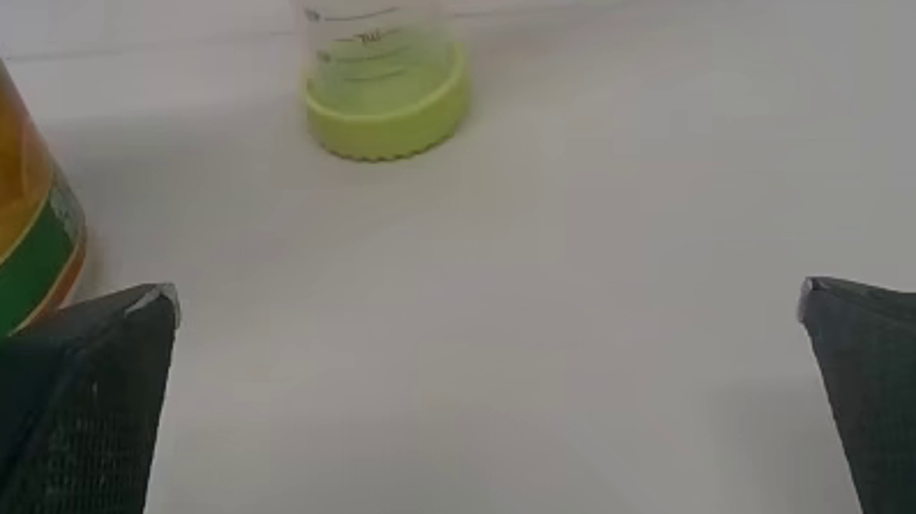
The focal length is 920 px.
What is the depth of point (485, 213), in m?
0.18
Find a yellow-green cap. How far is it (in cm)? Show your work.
Position in the image: (391, 118)
Edges: (313, 129), (470, 93)
Apparent span = sqrt((470 - 313)^2 + (129 - 93)^2) = 161 px
Physical span: about 3.5 cm
Depth = focal length * physical span / apparent span = 920 * 3.5 / 161 = 20.0 cm
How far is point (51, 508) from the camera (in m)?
0.07
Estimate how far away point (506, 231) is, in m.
0.17
